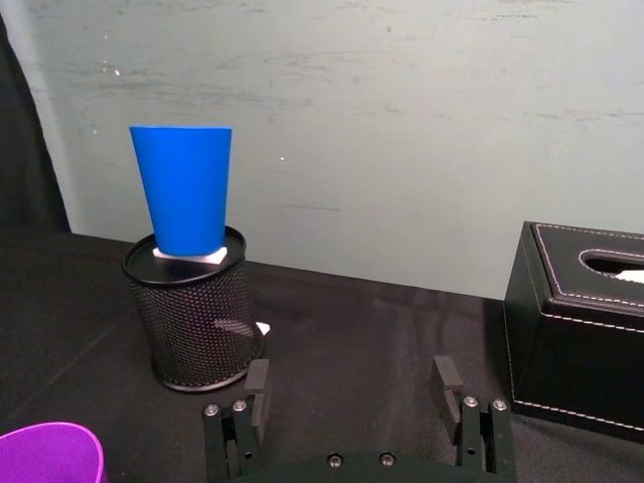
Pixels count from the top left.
[INFO] the blue cup located at <184, 161> real-world length: 8.0 cm
[INFO] the blue cup located at <184, 161> est. width: 5.0 cm
[INFO] farthest of the blue cup located at <184, 161> and the purple cup located at <47, 452>: The blue cup
